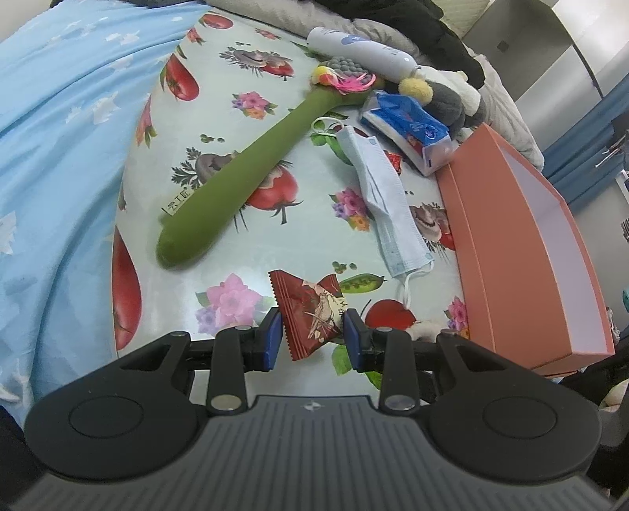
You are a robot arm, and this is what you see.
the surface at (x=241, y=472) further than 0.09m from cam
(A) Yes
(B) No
(B)
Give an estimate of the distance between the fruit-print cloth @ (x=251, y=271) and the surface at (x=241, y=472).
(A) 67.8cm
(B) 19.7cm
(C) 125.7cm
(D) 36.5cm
(B)
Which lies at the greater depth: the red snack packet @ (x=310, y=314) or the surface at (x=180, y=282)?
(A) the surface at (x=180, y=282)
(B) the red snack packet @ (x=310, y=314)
(A)
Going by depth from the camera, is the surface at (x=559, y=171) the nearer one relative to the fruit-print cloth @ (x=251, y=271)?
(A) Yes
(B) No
(B)
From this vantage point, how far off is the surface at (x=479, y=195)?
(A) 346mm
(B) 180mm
(A)
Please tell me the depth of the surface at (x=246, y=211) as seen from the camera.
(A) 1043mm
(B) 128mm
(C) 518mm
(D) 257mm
(D)
